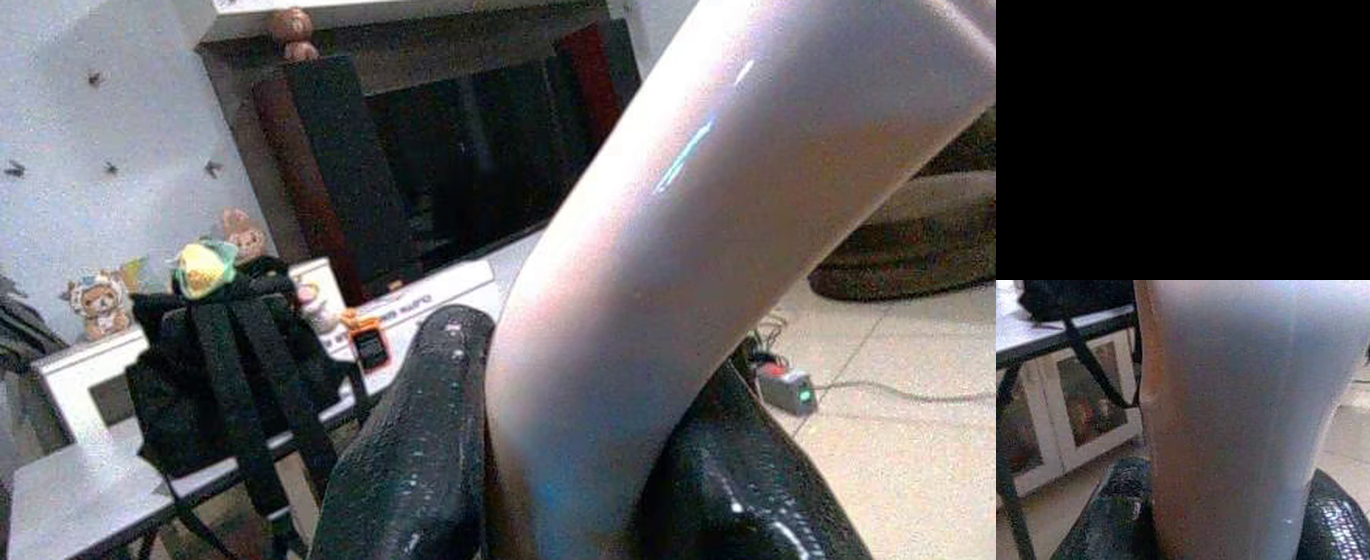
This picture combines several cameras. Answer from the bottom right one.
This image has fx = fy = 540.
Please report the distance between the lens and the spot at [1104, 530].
around 2.6 inches
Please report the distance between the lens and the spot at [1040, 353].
around 31.6 inches
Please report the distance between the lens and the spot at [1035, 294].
around 32.5 inches
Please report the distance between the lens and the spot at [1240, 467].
around 2.3 inches
